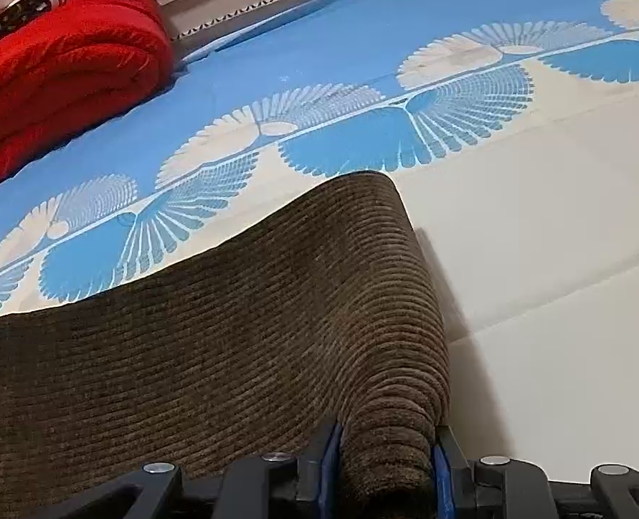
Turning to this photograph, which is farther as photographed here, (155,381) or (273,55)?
(273,55)

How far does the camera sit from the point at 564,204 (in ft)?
1.102

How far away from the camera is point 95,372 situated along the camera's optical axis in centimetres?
27.0

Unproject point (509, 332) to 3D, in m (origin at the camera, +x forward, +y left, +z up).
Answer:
(0.271, -0.101, -0.038)

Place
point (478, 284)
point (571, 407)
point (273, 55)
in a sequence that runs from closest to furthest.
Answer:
point (571, 407) → point (478, 284) → point (273, 55)

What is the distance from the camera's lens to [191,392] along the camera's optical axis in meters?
0.247

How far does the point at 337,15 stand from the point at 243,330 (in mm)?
881

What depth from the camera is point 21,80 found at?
0.845m

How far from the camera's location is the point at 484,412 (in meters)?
0.240

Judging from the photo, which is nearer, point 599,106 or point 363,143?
point 599,106

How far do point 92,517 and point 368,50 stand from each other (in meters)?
0.752

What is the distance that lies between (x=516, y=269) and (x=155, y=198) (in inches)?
16.31

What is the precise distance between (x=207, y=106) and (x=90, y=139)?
28.6 cm

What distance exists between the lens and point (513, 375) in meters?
0.249

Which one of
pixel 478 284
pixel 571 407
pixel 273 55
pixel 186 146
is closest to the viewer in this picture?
pixel 571 407

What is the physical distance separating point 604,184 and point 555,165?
4.6 centimetres

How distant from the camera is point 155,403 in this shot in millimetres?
250

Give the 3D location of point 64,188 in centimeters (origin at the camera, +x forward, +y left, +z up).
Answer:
(75.3, 39.4, 11.5)

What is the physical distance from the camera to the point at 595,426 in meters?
0.210

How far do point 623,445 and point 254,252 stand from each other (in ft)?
0.679

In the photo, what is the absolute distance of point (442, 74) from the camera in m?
0.582

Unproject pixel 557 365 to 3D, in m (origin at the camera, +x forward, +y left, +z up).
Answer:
(0.243, -0.118, -0.052)

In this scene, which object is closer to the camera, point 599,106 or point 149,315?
point 149,315
